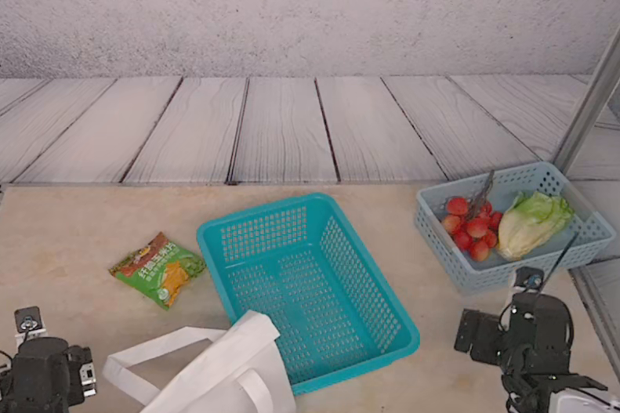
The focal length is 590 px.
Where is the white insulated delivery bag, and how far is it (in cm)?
(230, 403), 71.3 cm
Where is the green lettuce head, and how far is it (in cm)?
(534, 219), 108.7 cm
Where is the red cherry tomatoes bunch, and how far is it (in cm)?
(474, 228), 109.4 cm
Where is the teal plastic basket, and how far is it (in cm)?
(296, 266), 111.0 cm
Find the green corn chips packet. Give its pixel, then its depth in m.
(161, 270), 1.047 m
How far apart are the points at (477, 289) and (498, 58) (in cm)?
41.2
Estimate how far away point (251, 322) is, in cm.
74.6
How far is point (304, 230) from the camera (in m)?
1.110
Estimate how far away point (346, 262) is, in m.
1.034
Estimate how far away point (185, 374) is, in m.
0.687
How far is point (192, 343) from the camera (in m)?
0.762
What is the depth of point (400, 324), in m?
0.910
